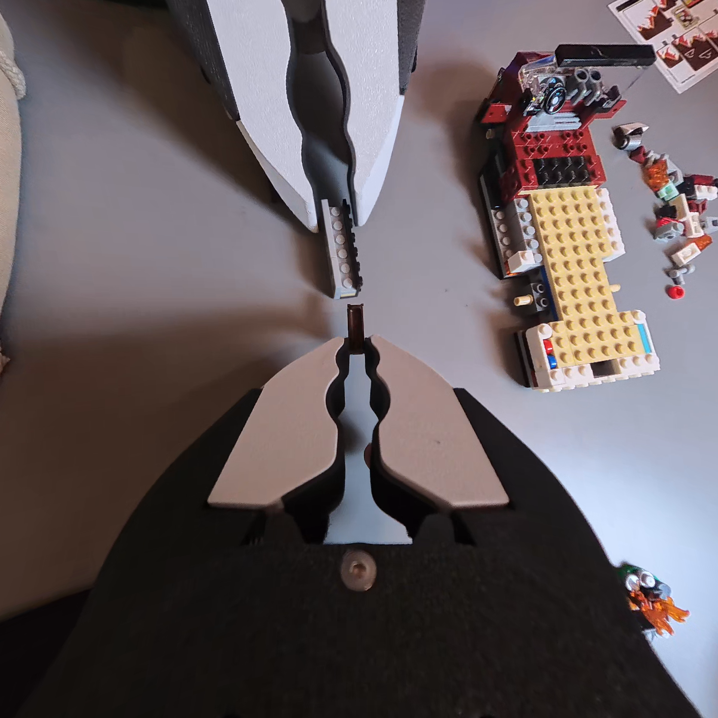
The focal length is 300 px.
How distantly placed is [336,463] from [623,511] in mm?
188

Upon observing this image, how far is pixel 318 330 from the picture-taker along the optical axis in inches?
6.34

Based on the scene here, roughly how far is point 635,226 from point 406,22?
0.608ft

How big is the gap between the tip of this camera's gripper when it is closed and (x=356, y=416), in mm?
40

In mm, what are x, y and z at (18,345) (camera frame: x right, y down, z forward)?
(-161, -6, 142)

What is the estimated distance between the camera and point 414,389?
3.73 inches

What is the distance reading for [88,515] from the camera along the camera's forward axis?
136 mm

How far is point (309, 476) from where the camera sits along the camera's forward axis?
0.069 meters

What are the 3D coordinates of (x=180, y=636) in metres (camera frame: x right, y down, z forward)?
(-0.025, 0.039, 0.043)

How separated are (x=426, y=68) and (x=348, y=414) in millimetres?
224

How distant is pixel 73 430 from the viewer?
0.459 feet

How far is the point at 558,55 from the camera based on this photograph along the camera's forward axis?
0.426ft

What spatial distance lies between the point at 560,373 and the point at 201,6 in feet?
0.682

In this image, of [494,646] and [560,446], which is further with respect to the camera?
[560,446]

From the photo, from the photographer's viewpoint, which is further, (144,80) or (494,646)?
(144,80)

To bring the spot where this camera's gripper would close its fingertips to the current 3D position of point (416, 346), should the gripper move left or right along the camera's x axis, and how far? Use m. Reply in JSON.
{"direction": "right", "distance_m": 0.032}

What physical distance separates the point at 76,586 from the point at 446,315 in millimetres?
216

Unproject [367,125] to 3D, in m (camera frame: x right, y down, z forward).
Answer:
(0.004, -0.101, 0.130)

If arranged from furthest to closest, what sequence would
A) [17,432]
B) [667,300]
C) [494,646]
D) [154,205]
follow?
[667,300] > [154,205] > [17,432] > [494,646]

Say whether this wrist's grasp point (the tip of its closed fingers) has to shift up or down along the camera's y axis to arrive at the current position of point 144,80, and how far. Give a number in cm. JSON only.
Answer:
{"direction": "up", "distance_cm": 14.8}

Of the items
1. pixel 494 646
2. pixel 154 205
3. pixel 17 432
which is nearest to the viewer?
pixel 494 646

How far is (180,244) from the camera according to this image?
0.521 ft

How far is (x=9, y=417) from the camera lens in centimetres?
13.8

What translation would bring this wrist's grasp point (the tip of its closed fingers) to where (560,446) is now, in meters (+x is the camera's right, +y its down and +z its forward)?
(0.112, 0.057, 0.023)

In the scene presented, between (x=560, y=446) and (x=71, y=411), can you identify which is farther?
(x=560, y=446)

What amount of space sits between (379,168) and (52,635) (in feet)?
0.773

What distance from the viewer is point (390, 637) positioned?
1.68 inches
